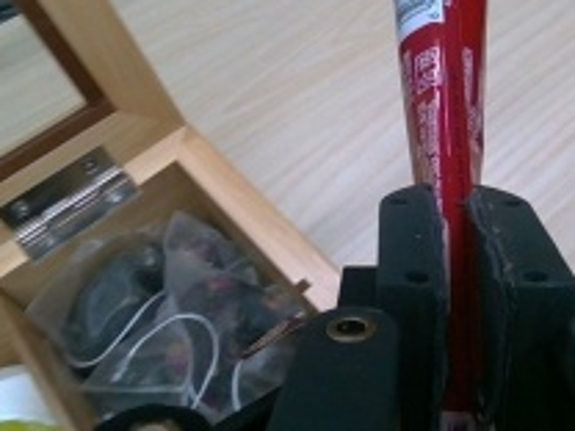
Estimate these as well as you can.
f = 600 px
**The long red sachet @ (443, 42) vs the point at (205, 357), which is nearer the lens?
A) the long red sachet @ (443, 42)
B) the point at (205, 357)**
A

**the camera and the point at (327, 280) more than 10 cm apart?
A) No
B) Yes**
B

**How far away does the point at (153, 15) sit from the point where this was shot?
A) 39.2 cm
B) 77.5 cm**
A

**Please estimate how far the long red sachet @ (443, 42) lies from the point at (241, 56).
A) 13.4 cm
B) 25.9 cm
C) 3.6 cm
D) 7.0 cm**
B

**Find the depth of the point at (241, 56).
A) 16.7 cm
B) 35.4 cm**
B

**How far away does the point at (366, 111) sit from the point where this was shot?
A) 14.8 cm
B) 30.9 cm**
B

